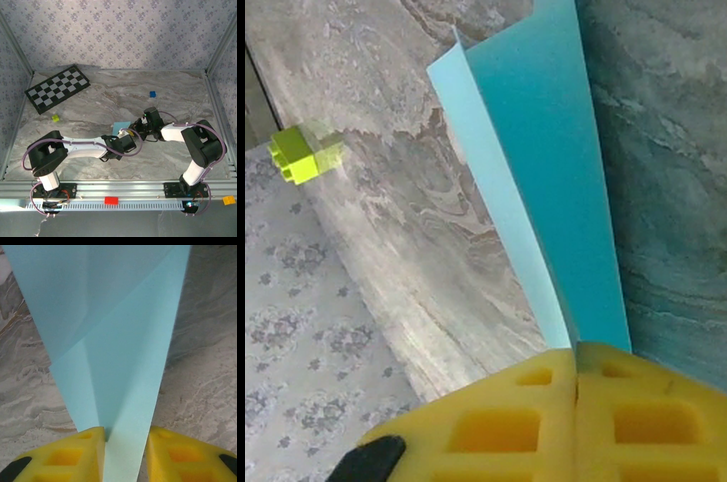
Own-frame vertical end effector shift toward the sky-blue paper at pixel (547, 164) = up
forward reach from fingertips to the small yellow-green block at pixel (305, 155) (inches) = 12.6
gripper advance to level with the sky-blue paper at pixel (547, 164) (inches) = 1.2
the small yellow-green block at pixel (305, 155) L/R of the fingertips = left
